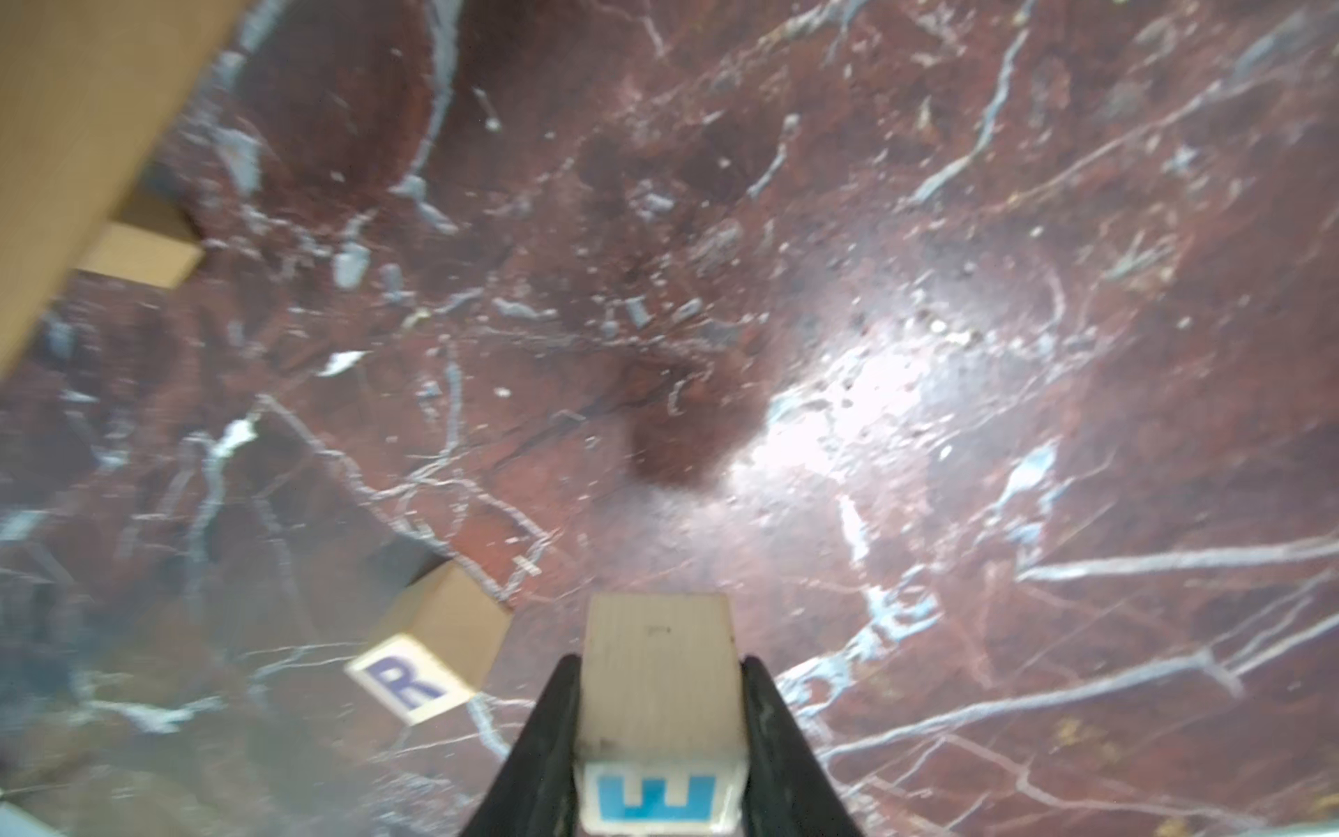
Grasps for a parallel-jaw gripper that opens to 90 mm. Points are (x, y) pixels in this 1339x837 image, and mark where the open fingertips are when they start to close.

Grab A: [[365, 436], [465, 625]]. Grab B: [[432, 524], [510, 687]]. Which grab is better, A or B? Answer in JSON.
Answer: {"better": "B", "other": "finger_hits_object"}

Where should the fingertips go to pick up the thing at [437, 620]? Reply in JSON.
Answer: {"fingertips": [[333, 552], [570, 662]]}

